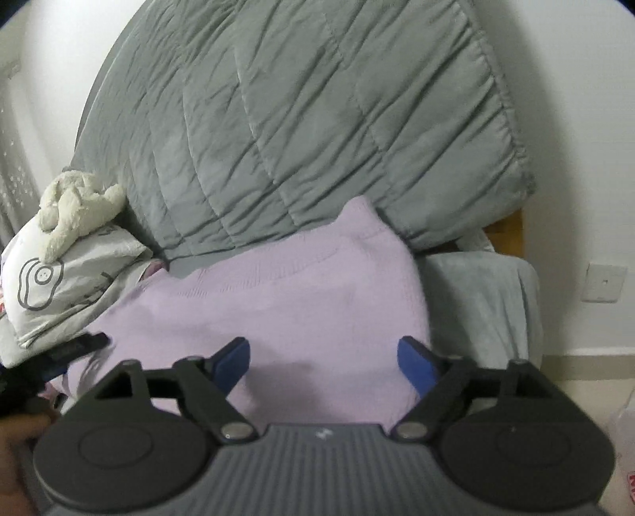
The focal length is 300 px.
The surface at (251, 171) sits 33.8 centimeters from the camera.
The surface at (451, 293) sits 23.7 centimeters from the camera.
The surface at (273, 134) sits 29.8 centimeters from the camera.
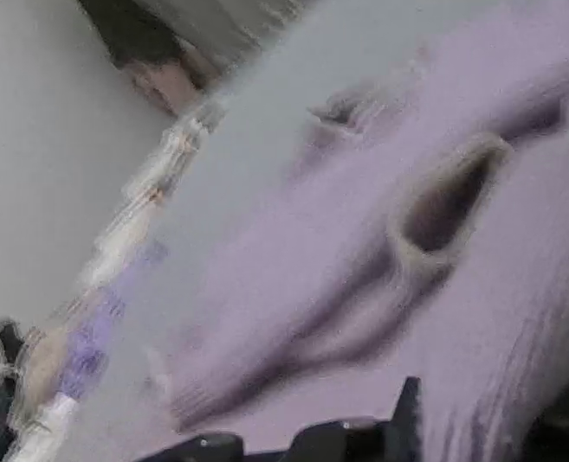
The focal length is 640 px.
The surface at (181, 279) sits 77.3 centimeters from the camera.
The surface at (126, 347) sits 78.7 centimeters from the camera.
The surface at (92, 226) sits 244.5 centimeters from the camera.
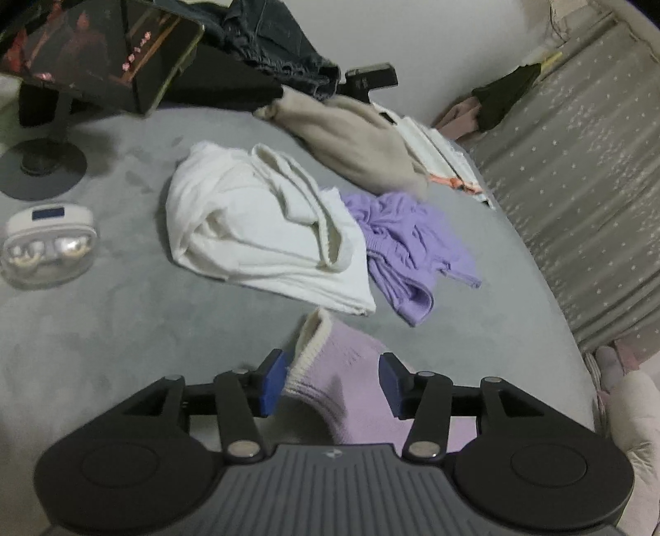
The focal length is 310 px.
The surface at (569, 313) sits 178.5 centimeters from the camera.
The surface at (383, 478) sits 5.2 centimeters from the camera.
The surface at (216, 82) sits 24.0 centimeters from the camera.
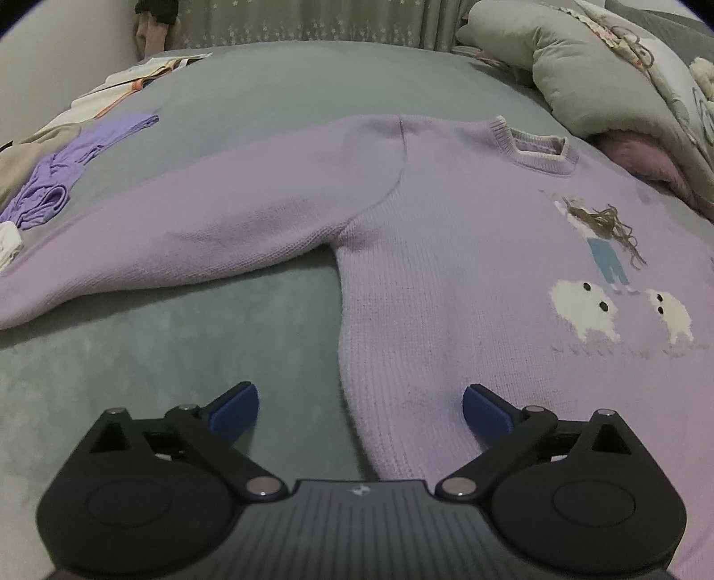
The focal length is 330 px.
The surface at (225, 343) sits 16.3 centimeters from the camera.
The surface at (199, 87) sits 50.0 centimeters from the camera.
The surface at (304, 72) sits 55.5 centimeters from the camera.
